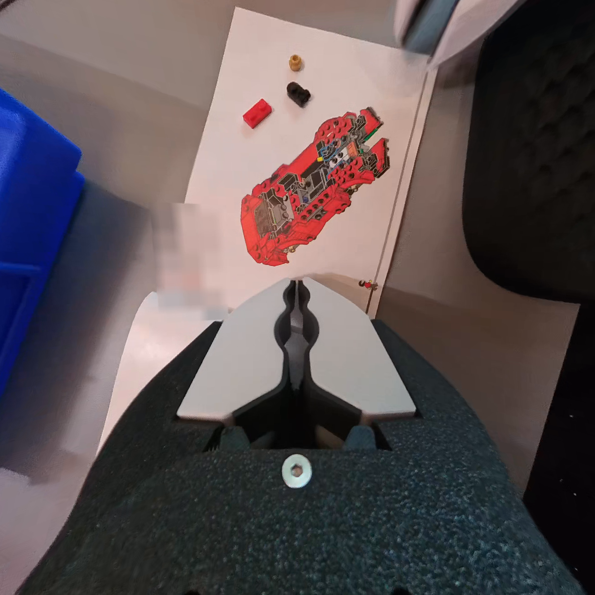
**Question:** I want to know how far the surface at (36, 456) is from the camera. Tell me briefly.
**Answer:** 14.8 centimeters from the camera.

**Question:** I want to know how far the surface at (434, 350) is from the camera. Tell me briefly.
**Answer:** 14.7 centimeters from the camera.

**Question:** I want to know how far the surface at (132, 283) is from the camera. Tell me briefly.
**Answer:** 15.0 centimeters from the camera.

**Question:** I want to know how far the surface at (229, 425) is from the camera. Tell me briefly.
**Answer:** 6.3 centimeters from the camera.

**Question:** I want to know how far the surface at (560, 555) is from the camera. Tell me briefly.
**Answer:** 13.4 centimeters from the camera.

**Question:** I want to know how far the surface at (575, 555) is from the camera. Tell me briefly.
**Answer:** 13.2 centimeters from the camera.

